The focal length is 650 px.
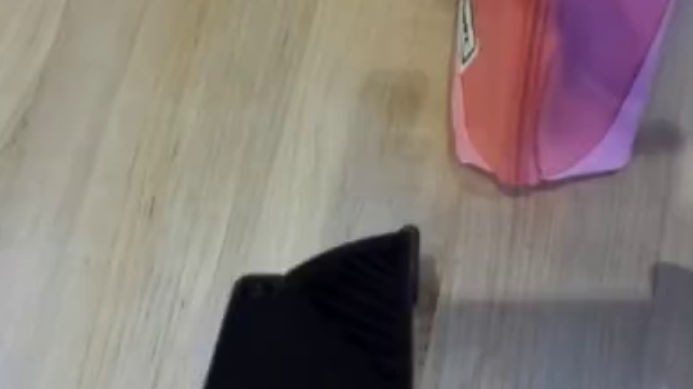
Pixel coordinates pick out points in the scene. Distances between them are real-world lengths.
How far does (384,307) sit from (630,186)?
0.588ft

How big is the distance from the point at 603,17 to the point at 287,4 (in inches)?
6.52

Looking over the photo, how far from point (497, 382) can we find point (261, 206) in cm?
13.6

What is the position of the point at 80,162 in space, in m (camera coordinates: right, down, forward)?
(-0.133, -0.016, 0.348)

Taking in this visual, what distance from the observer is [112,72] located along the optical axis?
358 mm

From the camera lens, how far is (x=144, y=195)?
1.100ft

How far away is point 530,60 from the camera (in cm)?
21.9

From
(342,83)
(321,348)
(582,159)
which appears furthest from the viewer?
(342,83)

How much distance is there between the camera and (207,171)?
0.331 meters

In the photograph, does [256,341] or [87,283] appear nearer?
[256,341]

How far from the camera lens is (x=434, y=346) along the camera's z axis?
0.283 metres

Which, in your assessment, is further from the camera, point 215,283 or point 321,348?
point 215,283

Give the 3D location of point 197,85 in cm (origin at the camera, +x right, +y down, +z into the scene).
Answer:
(-7.5, -5.5, 34.5)

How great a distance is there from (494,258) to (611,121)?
0.078m

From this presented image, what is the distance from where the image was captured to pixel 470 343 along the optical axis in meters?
0.280

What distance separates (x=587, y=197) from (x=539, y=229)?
0.087ft

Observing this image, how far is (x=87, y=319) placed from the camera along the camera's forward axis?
32.5 centimetres

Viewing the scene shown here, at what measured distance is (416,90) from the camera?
31.7 cm

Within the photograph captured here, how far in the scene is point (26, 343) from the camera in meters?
0.330

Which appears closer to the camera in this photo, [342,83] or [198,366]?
[198,366]

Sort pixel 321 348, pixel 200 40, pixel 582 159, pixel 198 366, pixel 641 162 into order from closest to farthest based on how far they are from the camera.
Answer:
pixel 321 348, pixel 582 159, pixel 641 162, pixel 198 366, pixel 200 40

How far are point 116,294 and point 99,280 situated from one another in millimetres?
12

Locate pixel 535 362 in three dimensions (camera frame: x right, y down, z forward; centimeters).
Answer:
(8.1, 7.2, 27.2)
